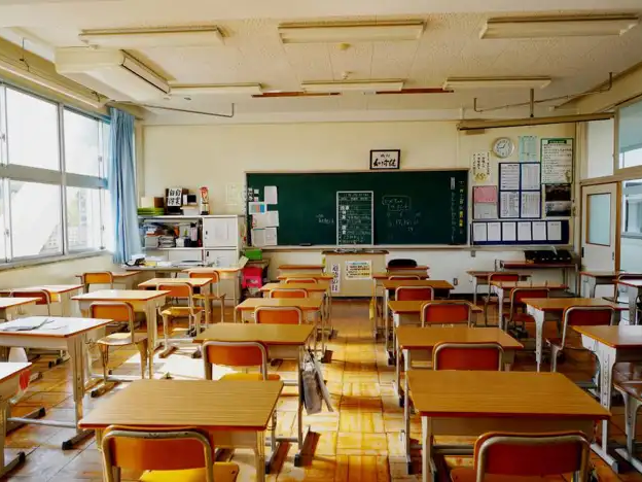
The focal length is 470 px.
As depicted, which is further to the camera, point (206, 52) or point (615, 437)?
point (206, 52)

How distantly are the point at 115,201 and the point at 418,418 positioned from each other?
5570mm

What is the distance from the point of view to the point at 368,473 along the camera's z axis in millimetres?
2532

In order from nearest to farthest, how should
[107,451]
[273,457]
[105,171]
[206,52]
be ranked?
[107,451]
[273,457]
[206,52]
[105,171]

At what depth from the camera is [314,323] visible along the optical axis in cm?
368

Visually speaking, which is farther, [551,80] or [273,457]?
[551,80]

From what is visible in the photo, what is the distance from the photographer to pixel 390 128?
785 cm

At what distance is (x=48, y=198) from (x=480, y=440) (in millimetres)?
6098

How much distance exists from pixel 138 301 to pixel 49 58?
3238 millimetres

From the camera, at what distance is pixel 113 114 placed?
7.04 m

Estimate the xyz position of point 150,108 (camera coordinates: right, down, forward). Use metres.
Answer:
(-2.71, -2.10, 7.56)

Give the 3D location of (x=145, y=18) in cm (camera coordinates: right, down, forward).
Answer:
(-141, -180, 383)

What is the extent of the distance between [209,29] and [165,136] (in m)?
4.10

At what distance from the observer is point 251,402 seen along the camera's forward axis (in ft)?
5.92

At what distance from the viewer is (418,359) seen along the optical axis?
2.75 m

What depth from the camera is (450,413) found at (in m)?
1.68

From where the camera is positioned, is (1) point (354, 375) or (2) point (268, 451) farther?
(1) point (354, 375)

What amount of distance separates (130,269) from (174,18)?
4.20 meters

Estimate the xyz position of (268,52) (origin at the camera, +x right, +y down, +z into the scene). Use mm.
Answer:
(-566, -2025, 5055)

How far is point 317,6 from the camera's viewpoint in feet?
11.9

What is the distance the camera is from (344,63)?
17.7ft

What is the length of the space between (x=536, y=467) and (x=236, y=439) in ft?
3.25

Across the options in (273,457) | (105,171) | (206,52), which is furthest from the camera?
(105,171)
